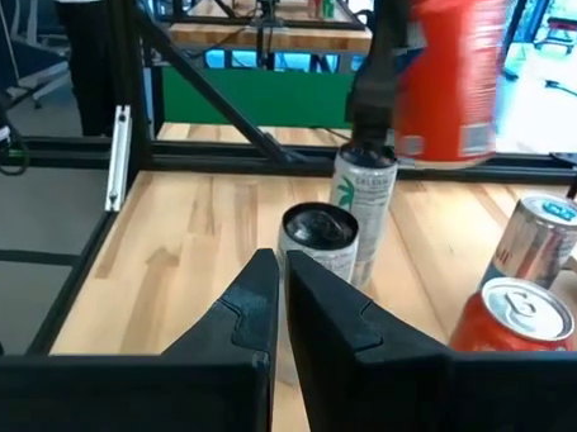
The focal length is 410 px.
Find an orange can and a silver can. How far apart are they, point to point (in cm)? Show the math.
Orange can: at (448, 95), depth ≈ 26.3 cm
Silver can: at (318, 233), depth ≈ 28.3 cm
Difference in the image plane ≈ 12.0 cm
Depth difference = 28.3 - 26.3 = 2.0 cm
Total distance = √(difference in the image plane² + depth difference²) = √(12.0² + 2.0²) = 12.2 cm
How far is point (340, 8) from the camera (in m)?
1.86
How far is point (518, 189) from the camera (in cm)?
64.0
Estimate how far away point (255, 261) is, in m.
0.10
